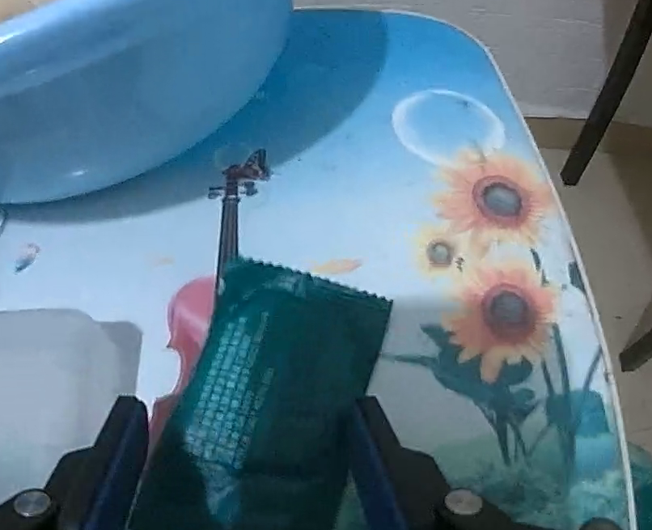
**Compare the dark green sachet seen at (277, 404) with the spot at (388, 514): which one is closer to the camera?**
spot at (388, 514)

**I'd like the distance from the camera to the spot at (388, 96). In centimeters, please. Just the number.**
21.0

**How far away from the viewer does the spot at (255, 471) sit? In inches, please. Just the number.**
4.8

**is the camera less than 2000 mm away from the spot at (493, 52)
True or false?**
true

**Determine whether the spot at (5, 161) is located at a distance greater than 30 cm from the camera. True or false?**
false

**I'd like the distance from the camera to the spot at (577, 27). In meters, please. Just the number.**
0.710

